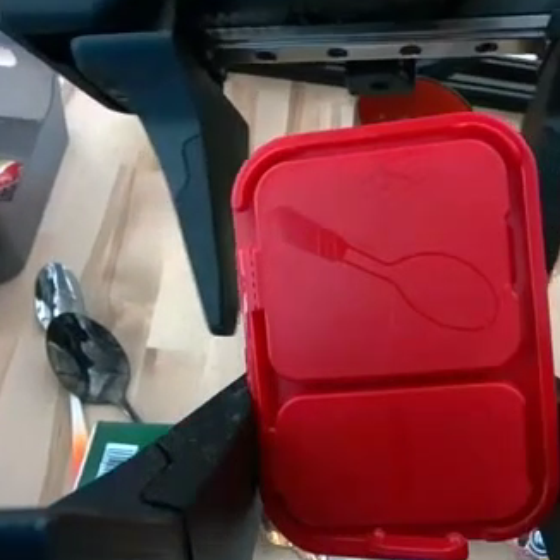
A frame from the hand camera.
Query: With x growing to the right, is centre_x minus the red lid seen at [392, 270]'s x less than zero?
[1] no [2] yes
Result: 2
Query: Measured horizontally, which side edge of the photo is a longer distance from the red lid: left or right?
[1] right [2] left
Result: 2
